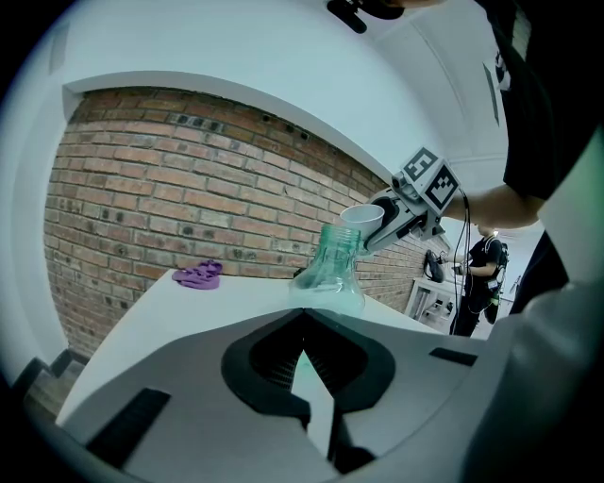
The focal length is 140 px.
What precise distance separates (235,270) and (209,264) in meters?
0.103

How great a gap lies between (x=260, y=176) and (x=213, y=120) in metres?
0.304

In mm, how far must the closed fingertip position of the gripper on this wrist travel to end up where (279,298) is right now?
358

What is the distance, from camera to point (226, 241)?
498 millimetres

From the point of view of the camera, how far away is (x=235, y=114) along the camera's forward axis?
0.431 meters

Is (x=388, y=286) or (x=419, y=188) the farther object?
(x=388, y=286)

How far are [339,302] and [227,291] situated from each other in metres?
0.351

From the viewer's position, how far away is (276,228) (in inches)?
23.01

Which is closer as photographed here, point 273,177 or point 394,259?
point 273,177

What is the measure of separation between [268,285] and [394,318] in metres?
0.473

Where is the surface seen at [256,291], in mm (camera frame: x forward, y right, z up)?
(442, -149, -168)

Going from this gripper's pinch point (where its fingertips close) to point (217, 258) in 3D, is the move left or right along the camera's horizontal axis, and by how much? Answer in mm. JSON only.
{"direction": "left", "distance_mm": 324}

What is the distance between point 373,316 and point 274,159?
2.296 ft

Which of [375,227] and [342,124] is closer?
[375,227]

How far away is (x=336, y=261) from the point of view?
20.1cm

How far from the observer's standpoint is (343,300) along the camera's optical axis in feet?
0.624

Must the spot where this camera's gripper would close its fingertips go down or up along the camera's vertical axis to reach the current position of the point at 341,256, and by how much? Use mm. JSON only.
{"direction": "up", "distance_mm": 32}

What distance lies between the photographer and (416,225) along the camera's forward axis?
20.8cm

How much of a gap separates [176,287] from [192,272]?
7.9cm

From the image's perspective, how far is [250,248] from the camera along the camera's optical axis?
21.36 inches

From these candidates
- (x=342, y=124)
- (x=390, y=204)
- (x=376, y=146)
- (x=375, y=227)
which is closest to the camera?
(x=375, y=227)

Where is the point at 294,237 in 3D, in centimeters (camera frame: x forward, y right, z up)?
(62.7, -2.9, 1.7)

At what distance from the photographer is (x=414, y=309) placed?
5.422 feet

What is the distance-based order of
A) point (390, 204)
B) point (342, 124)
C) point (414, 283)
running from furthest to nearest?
point (414, 283) > point (342, 124) > point (390, 204)

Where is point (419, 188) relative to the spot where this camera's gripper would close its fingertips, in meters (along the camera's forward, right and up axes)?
(0.049, 0.158, 0.128)

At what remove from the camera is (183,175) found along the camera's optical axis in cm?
39.3

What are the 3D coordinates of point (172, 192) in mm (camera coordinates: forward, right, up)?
(384, -453, 170)
